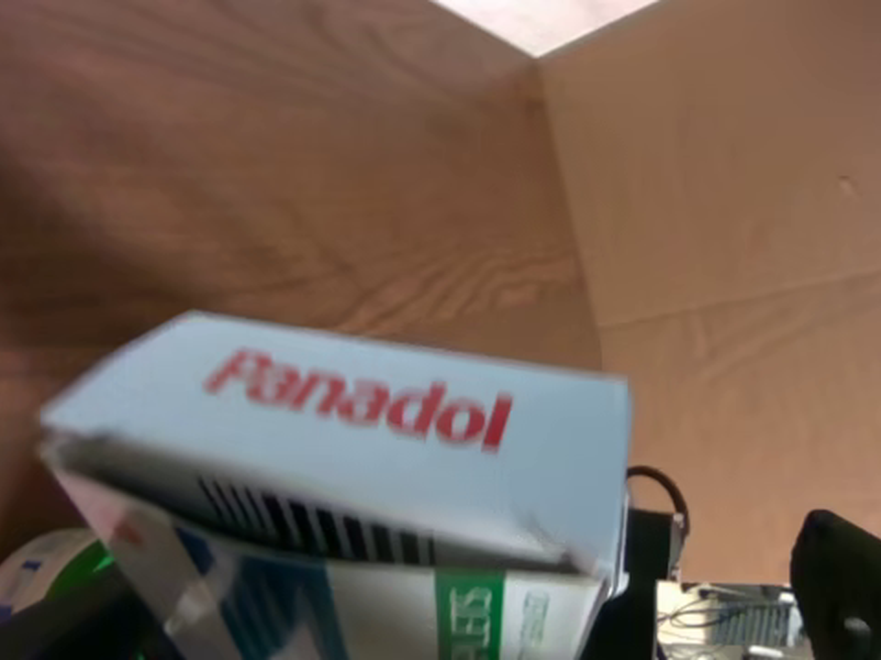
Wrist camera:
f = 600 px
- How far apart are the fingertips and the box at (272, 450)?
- Roughly 2.1 inches
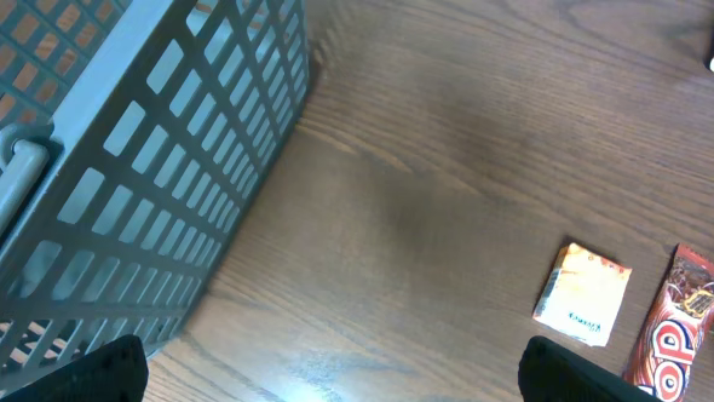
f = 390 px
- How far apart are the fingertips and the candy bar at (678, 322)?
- Roughly 14.8 inches
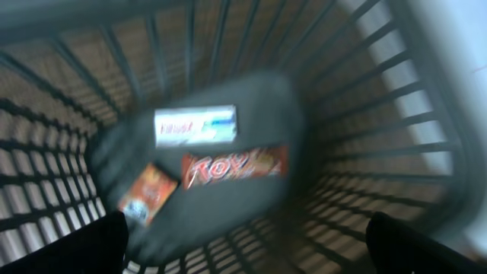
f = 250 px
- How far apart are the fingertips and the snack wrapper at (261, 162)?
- Roughly 12.7 inches
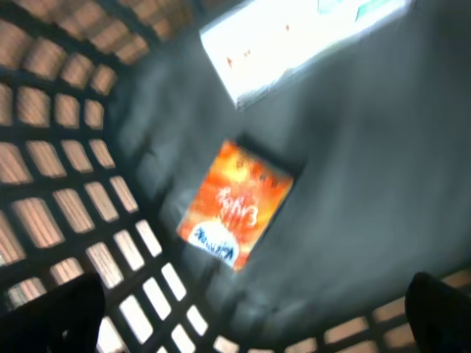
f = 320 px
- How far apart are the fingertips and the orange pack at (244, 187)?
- Roughly 4.4 inches
